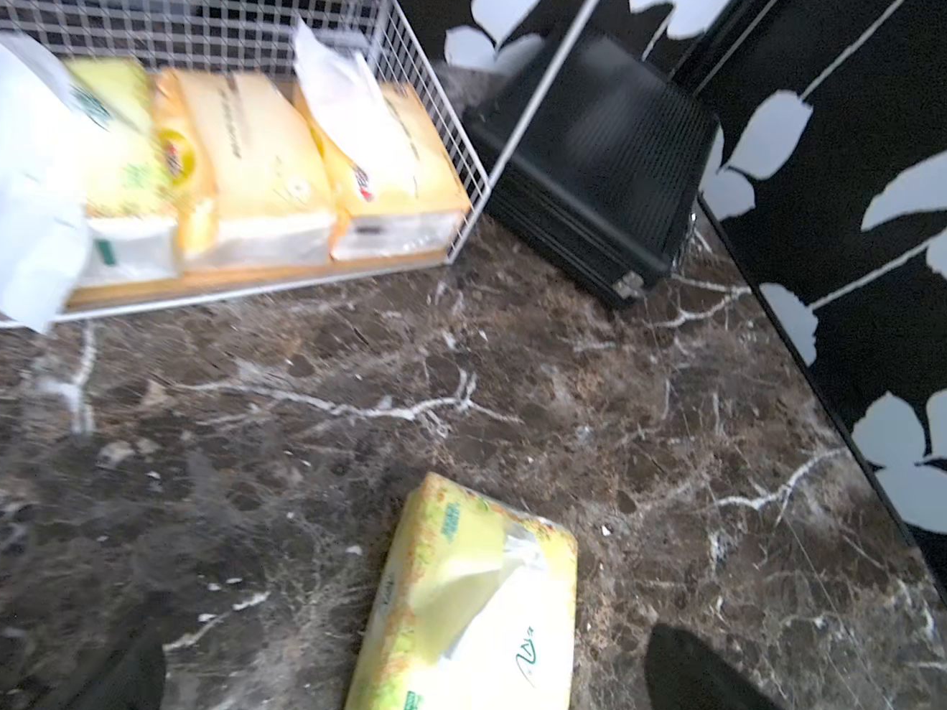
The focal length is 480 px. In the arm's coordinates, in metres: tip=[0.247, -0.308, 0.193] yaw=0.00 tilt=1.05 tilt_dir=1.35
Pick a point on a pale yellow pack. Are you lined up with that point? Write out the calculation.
Pale yellow pack: at (456, 709)
Spot straight below the gripper: (289, 674)
Gap right in the image: about 0.065 m
Gap up in the image: about -0.014 m
Image right, in the arm's axes = (cos(yaw), sin(yaw)) = (cos(0.00), sin(0.00)) = (1.000, 0.000)
Image up, in the arm's axes = (-sin(yaw), cos(yaw)) = (0.000, 1.000)
Move = gap right * image right + gap up * image up = 0.065 * (1.000, 0.000) + (-0.014) * (0.000, 1.000) = (0.065, -0.014) m
Goal = tip + move = (0.247, -0.308) + (0.065, -0.014) = (0.312, -0.322) m
Distance to move = sqrt(0.065^2 + (-0.014)^2) = 0.066 m
Lined up (within 0.02 m)? 0.066 >= 0.02, so no
